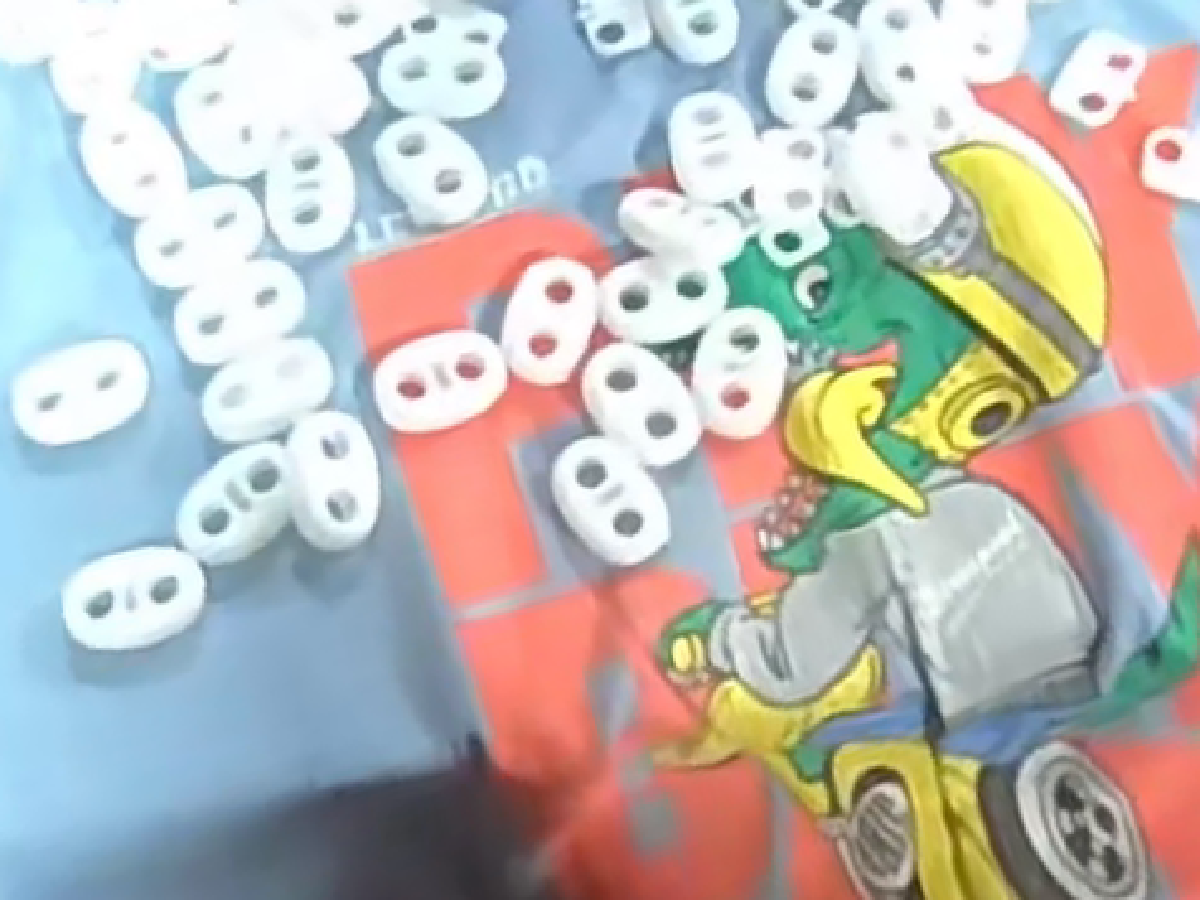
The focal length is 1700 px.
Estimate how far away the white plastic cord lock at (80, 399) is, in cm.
28.7
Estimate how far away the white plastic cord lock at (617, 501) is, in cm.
27.8
